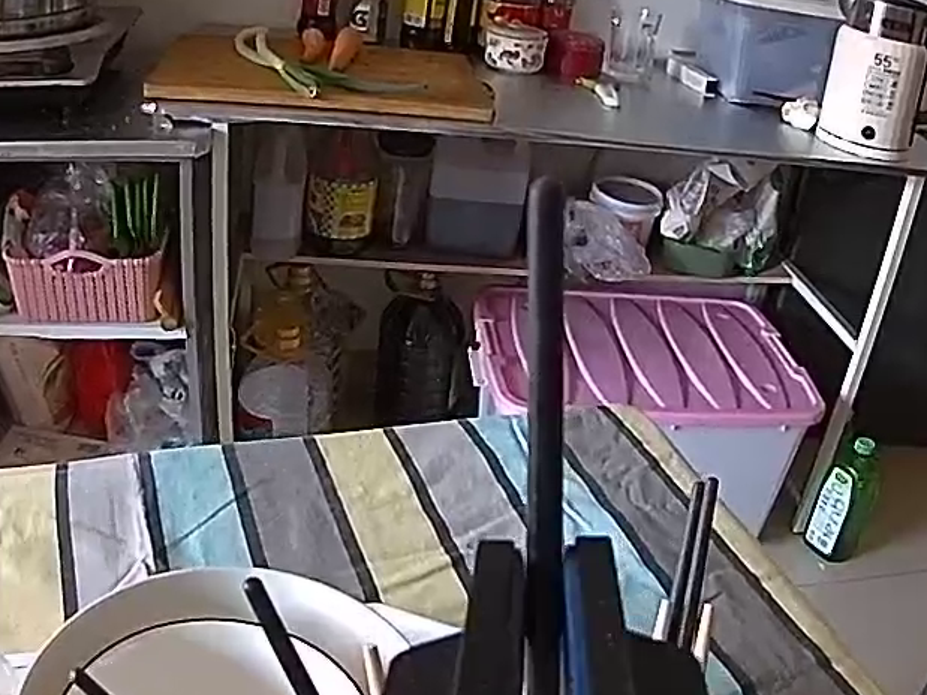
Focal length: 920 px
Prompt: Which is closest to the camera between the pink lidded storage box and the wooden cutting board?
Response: wooden cutting board

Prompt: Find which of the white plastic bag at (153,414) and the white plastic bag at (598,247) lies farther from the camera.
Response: white plastic bag at (598,247)

